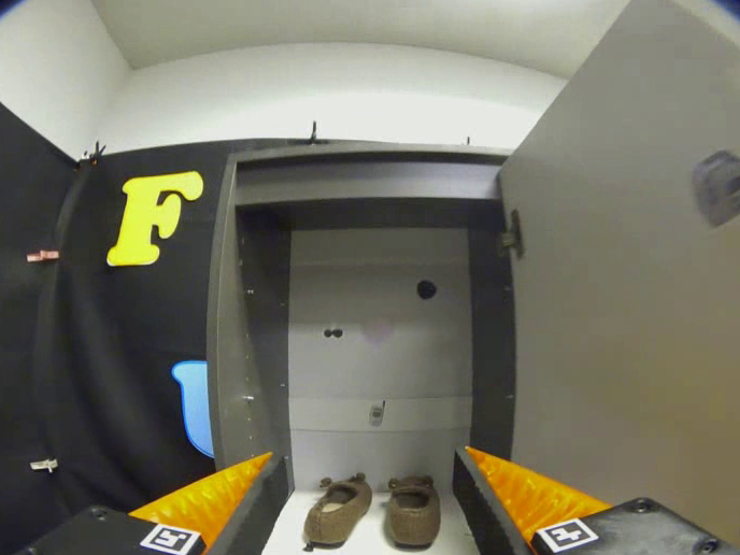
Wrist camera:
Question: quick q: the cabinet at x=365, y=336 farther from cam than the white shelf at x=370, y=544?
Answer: Yes

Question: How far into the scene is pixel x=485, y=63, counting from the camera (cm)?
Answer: 109.5 centimetres

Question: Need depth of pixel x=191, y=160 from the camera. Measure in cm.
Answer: 86.7 centimetres

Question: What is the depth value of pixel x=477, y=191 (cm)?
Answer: 40.0 centimetres

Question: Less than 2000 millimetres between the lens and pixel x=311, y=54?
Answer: Yes

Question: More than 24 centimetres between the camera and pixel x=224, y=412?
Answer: Yes

